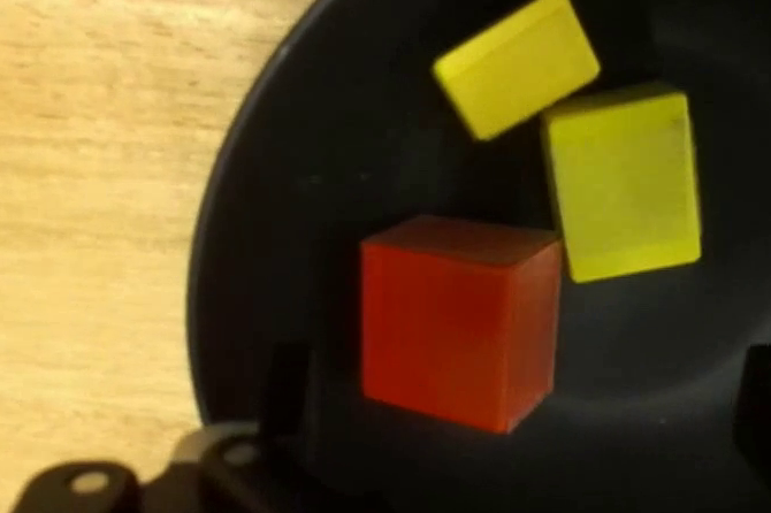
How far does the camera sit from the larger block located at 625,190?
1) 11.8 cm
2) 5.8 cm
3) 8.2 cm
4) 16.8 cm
4
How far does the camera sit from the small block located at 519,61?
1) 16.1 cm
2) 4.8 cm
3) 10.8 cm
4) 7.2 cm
1
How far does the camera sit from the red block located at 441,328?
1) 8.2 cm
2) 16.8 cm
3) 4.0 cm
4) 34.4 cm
2
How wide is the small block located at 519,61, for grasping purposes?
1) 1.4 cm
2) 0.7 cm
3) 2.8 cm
3
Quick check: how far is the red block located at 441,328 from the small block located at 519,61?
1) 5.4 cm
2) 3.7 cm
1
